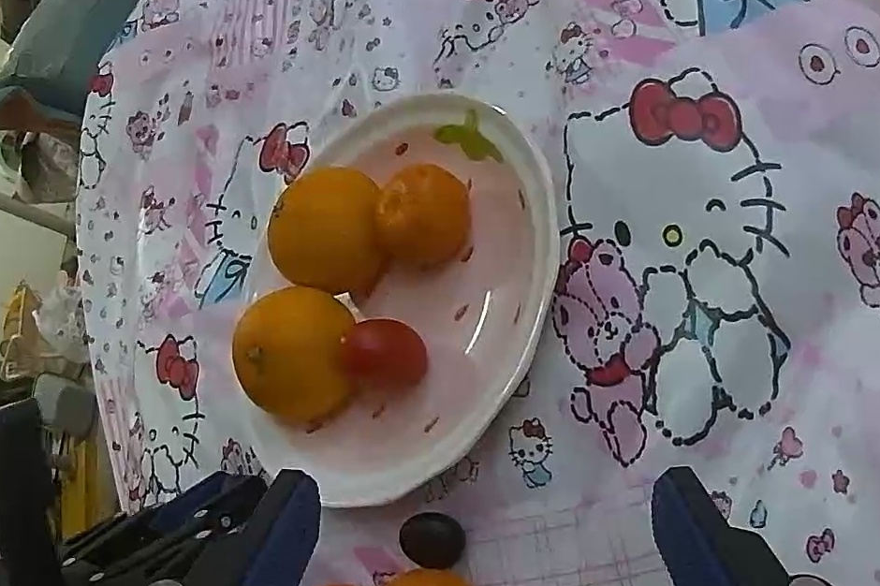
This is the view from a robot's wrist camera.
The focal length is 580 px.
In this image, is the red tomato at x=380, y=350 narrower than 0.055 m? yes
